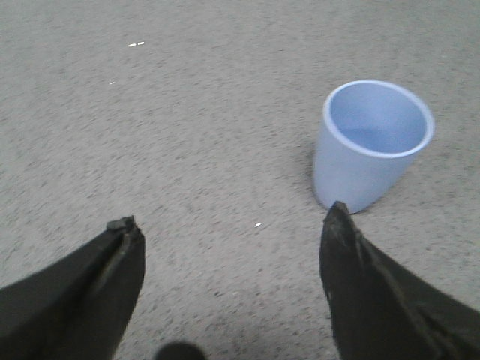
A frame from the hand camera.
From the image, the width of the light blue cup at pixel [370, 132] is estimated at 69 mm.
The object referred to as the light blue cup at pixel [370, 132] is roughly 110 mm long.
